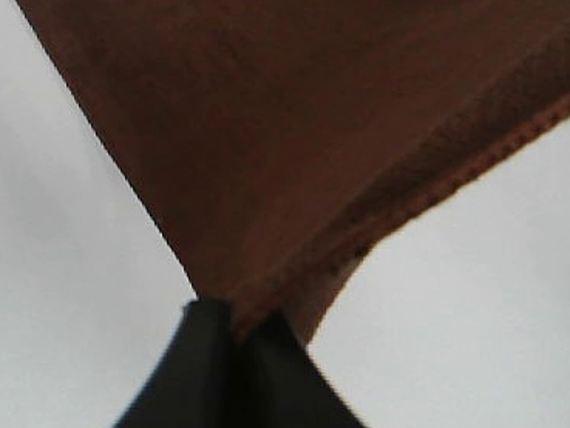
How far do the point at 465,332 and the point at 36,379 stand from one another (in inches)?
9.88

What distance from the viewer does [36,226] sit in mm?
450

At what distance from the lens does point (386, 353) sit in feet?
1.512

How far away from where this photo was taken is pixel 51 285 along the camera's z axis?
445 mm

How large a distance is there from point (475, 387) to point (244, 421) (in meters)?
0.387

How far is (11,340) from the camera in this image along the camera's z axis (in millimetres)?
437

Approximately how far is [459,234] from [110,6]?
0.260m

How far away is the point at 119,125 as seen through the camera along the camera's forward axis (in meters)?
0.462

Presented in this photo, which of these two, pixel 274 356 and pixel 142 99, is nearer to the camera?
pixel 274 356

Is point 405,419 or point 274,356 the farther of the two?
point 405,419

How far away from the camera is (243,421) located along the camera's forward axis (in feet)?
0.337

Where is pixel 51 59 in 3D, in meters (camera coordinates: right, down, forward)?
(-0.147, -0.097, 0.466)

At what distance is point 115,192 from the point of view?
1.506 ft

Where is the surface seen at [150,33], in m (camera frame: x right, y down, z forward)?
(-0.084, -0.114, 0.469)

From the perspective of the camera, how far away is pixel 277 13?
479 millimetres

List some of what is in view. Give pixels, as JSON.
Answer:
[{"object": "towel", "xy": [356, 51]}]

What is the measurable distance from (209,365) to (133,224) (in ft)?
1.217
